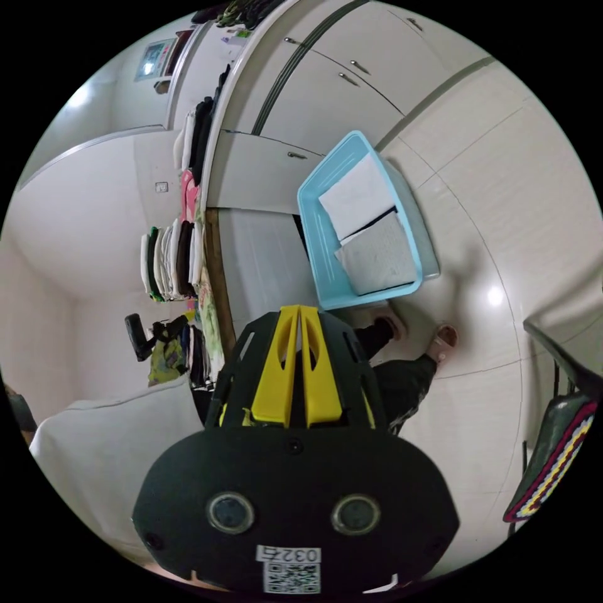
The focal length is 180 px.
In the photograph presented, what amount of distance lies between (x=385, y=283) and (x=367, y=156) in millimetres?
434

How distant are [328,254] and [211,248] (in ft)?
1.534

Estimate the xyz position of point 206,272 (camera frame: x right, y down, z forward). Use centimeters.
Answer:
(-35.2, -12.8, 58.9)

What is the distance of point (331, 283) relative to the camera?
665mm

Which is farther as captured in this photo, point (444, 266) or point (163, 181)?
point (163, 181)

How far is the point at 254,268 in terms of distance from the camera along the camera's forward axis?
0.732 m

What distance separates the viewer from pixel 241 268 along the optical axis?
699mm

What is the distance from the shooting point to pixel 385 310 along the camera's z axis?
2.353 feet

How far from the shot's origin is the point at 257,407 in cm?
5.9

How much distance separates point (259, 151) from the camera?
48.4cm

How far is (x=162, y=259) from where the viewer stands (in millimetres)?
545

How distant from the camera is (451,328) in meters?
0.492

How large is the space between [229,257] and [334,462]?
754mm

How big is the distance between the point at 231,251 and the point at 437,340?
878 mm

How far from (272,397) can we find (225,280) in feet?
2.167

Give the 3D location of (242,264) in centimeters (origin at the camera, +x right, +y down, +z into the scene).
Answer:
(-24.8, -18.1, 70.7)

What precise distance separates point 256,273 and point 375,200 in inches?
21.18

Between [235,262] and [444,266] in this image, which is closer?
[444,266]

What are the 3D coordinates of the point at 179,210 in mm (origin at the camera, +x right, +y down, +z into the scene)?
(-887, -706, 990)

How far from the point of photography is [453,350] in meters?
0.494

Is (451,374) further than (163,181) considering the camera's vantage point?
No
